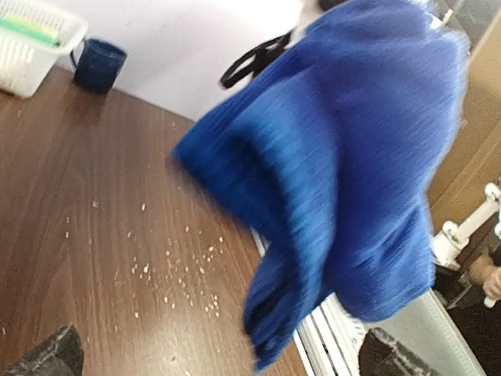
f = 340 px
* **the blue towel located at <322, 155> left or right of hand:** Right.
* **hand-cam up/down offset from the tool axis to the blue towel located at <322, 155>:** Up by 5.3 centimetres.
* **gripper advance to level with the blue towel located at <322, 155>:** 2.9 centimetres.
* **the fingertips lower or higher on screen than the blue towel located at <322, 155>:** Lower.
